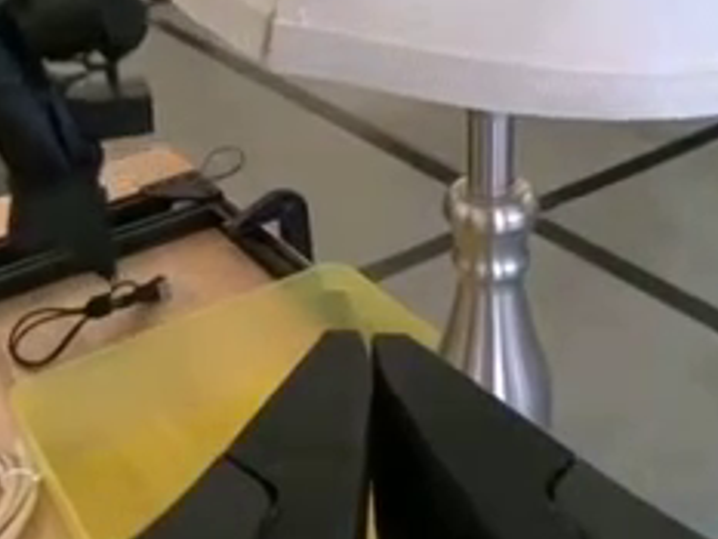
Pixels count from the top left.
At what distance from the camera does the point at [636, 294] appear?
2.292 meters
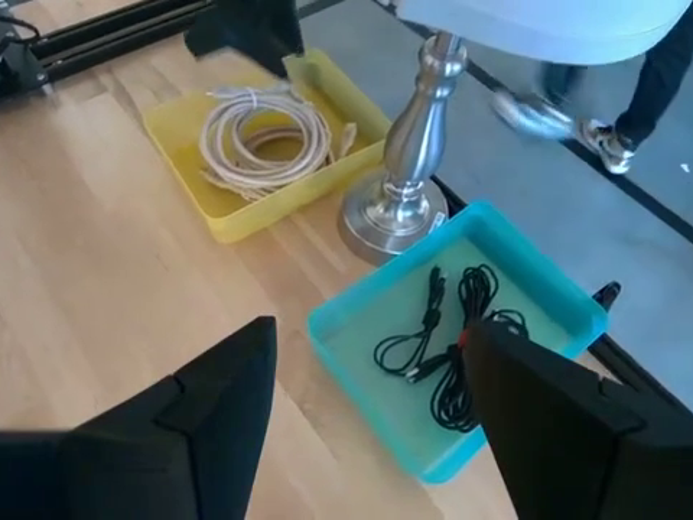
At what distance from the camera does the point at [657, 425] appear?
0.062 meters
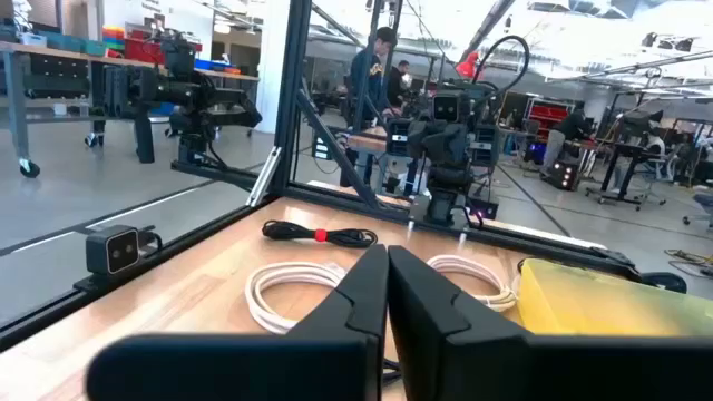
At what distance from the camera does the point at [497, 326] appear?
0.061 meters
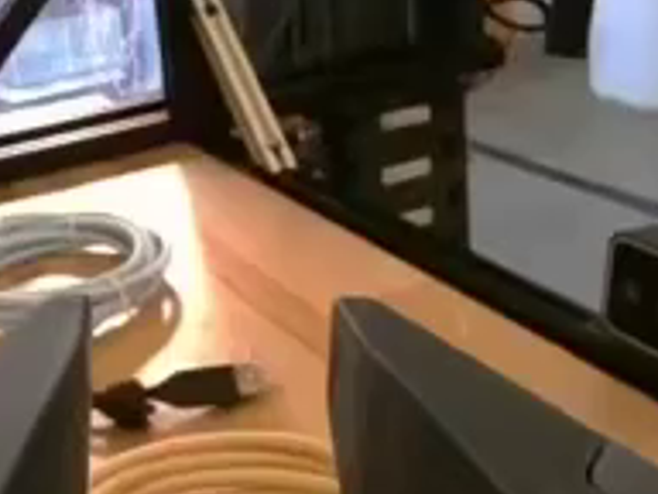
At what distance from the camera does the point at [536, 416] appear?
0.084 meters
